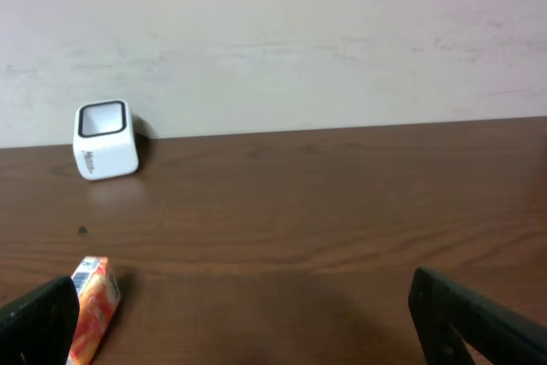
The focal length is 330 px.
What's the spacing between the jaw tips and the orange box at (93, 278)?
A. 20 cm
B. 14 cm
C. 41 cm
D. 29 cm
A
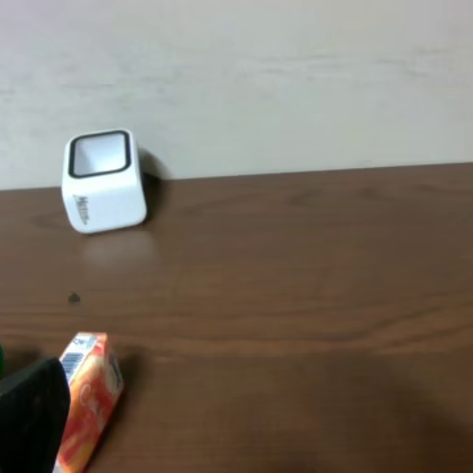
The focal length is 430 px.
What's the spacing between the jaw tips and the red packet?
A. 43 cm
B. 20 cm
B
